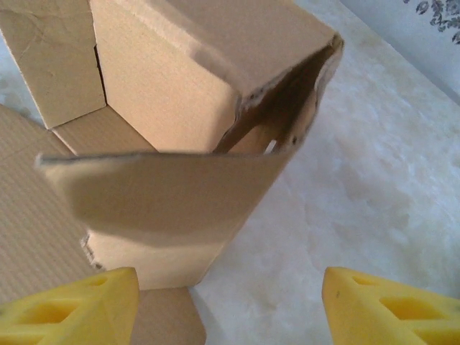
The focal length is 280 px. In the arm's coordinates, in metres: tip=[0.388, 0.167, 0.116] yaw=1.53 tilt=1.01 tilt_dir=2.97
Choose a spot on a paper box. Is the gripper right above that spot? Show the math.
Paper box: pixel (146, 201)
Spot straight below the gripper: (198, 313)
Gap right in the image ≈ -0.029 m
Gap up in the image ≈ 0.013 m
Image right, in the arm's axes = (cos(yaw), sin(yaw)) = (cos(1.53), sin(1.53)) = (0.041, 0.999)
Image up, in the arm's axes = (-sin(yaw), cos(yaw)) = (-0.999, 0.041)
Move = gap right · image right + gap up · image up = -0.029 · (0.041, 0.999) + 0.013 · (-0.999, 0.041) = (-0.014, -0.028) m
New position = tip + move = (0.388, 0.167) + (-0.014, -0.028) = (0.374, 0.139) m
Distance to move = √((-0.014)² + (-0.028)²) = 0.031 m
Lined up (within 0.02 m)? 0.031 ≥ 0.02, so no
